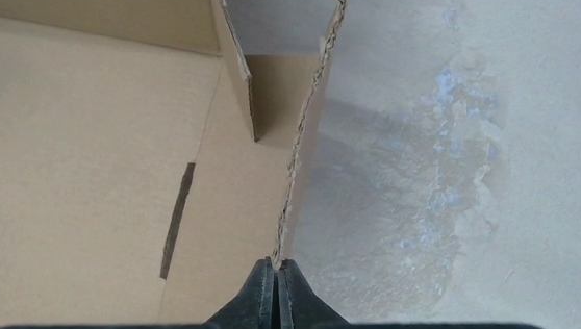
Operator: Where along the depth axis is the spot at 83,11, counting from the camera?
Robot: approx. 24.1cm
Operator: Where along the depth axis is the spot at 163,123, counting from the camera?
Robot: approx. 25.2cm
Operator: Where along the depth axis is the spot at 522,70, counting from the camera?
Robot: approx. 29.9cm
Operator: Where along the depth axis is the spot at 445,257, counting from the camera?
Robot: approx. 28.1cm
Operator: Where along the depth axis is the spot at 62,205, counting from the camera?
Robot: approx. 24.5cm
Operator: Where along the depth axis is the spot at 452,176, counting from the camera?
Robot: approx. 28.7cm
